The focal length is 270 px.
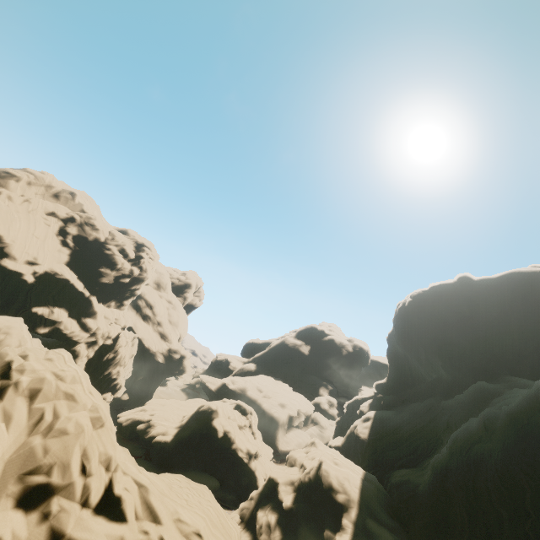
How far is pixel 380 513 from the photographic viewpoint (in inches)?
1152

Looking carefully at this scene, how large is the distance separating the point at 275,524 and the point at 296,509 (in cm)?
269

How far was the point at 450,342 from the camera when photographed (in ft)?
148

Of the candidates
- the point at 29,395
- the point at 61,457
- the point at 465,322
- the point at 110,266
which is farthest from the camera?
the point at 110,266

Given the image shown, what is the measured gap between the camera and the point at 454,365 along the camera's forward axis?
43.3 metres

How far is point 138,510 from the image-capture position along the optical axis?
1179 cm

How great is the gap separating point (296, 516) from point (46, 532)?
28.2 meters

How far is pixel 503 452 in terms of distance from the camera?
898 inches

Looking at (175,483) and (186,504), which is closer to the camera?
(186,504)

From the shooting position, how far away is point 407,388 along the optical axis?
52.8 m

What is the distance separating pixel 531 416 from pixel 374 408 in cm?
3369

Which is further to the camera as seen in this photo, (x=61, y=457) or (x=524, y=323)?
(x=524, y=323)

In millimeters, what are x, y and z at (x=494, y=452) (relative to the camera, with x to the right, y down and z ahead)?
(19610, 15931, 23547)

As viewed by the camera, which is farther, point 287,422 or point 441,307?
point 287,422

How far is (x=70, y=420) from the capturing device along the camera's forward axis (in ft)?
41.4

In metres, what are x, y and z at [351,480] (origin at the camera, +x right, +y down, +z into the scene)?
(9.44, 24.40, 31.30)

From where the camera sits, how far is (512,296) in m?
41.1

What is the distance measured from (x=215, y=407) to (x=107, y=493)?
111 feet

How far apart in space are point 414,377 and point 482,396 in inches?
829

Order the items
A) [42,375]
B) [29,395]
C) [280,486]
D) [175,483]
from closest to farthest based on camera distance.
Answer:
[29,395] < [42,375] < [175,483] < [280,486]

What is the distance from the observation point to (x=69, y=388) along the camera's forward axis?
1384 centimetres

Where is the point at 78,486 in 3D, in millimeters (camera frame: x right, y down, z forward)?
(-8120, 9155, 11422)

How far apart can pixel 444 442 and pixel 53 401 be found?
43414mm
